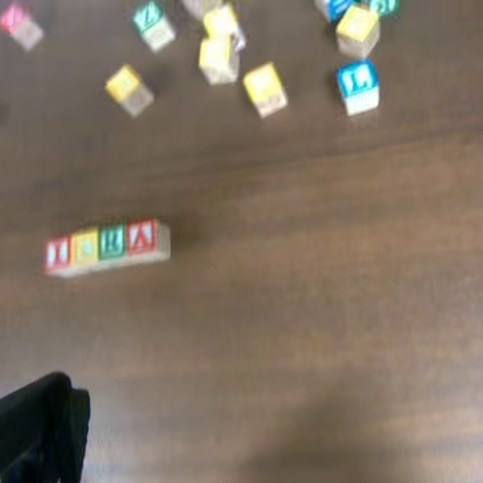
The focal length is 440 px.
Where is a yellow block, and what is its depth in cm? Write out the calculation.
Pixel: (124, 82)
Edge pixels: (111, 95), (135, 71)
Apparent size = √((135 − 111)² + (95 − 71)²) = 34 px
Actual size ≈ 3.6 cm
Distance = focal length × actual size / apparent size = 440 × 3.6 / 34 = 46.6 cm
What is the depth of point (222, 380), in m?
0.387
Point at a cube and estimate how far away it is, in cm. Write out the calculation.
Pixel: (360, 24)
Edge pixels: (338, 25), (377, 38)
Apparent size = √((377 − 338)² + (38 − 25)²) = 41 px
Actual size ≈ 4.1 cm
Distance = focal length × actual size / apparent size = 440 × 4.1 / 41 = 44.0 cm
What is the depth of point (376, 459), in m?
0.344
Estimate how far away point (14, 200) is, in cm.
49.1
